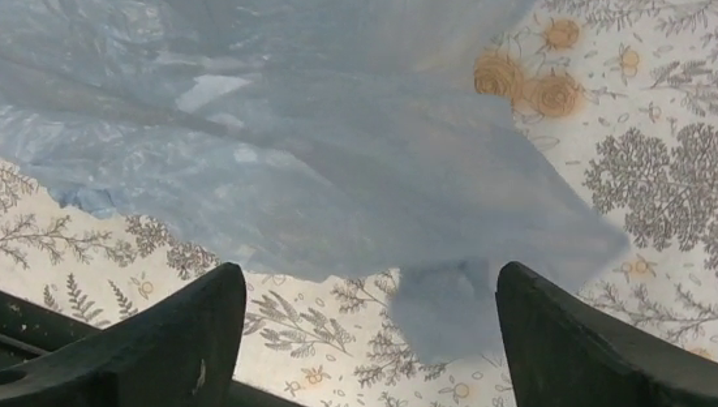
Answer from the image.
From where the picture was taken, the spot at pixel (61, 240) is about 39 cm away.
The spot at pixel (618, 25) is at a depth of 35 cm.
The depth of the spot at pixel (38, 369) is 8 cm.
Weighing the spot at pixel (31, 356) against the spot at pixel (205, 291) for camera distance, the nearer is the spot at pixel (205, 291).
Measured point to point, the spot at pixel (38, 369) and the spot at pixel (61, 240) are 35 cm apart.
